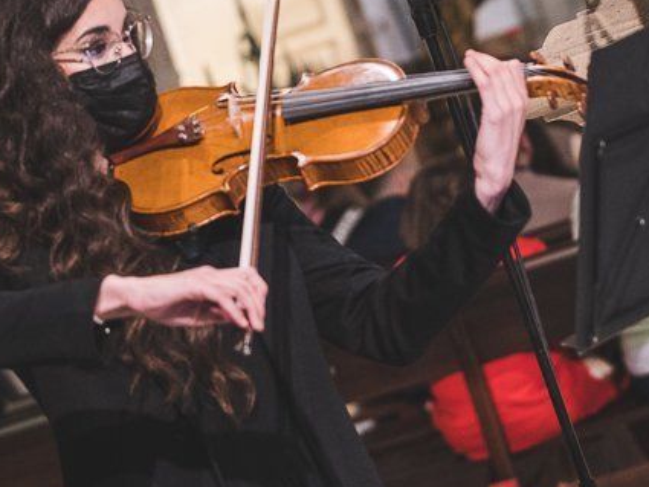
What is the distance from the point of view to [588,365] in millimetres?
10108

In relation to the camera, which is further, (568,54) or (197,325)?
(568,54)

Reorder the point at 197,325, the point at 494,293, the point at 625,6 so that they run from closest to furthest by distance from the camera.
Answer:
the point at 197,325 < the point at 625,6 < the point at 494,293

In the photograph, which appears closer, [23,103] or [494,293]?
[23,103]

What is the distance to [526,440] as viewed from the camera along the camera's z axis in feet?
33.9

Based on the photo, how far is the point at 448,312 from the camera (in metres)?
4.49

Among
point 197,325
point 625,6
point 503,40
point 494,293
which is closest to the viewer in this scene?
point 197,325

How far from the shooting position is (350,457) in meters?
4.46

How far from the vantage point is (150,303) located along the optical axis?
4013 millimetres

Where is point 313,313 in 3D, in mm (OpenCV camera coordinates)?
(-15, 96, 4705)

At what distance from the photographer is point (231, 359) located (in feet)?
14.7

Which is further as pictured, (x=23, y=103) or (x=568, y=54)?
(x=568, y=54)

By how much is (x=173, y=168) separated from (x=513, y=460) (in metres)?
5.98

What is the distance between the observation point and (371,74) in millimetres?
4728

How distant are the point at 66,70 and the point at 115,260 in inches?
12.2

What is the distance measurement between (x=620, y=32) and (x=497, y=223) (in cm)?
240

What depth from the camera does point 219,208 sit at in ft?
15.3

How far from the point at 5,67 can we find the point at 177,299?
32.1 inches

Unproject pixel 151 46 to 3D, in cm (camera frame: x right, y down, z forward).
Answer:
(-24, -28, 481)

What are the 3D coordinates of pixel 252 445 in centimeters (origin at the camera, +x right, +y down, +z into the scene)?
(-9, 26, 442)

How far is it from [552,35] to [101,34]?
2.29 m

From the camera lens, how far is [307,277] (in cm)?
471

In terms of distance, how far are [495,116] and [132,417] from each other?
2.01 feet
